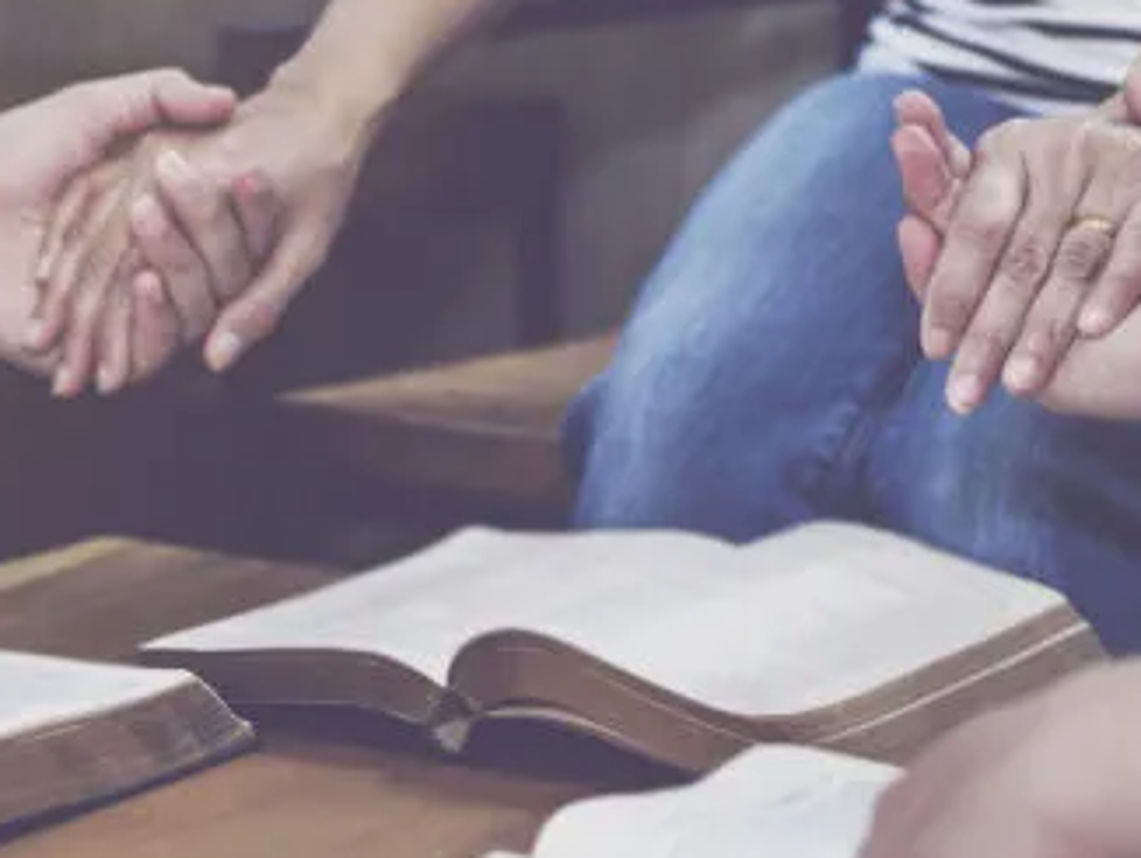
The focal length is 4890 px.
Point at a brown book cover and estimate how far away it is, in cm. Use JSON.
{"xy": [656, 642], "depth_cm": 145.5}
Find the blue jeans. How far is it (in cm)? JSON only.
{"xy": [988, 485], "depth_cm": 173.1}
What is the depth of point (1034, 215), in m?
1.609
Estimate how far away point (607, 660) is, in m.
1.431
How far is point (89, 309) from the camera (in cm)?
176.5
